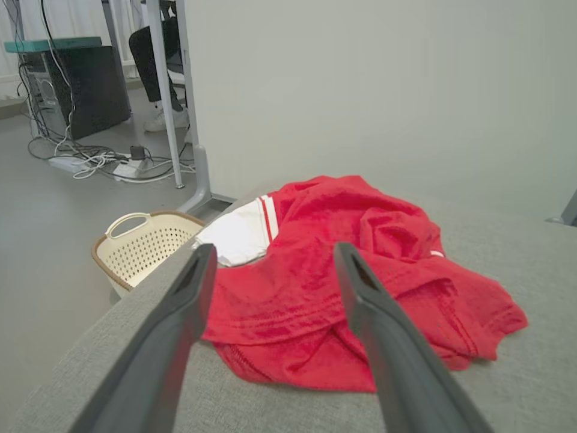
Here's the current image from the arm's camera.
Of the garment at [320, 289] and the surface at [347, 167], the one farther from the camera is the surface at [347, 167].
From where the picture was taken, the surface at [558, 249] is about 31 cm away.
The surface at [534, 362] lies at roughly 19 cm from the camera.
In the comparison between the surface at [94, 163] and the surface at [514, 305], the closer to the camera is the surface at [514, 305].
In the depth comparison of the surface at [64, 276] and the surface at [575, 300], the closer one is the surface at [575, 300].
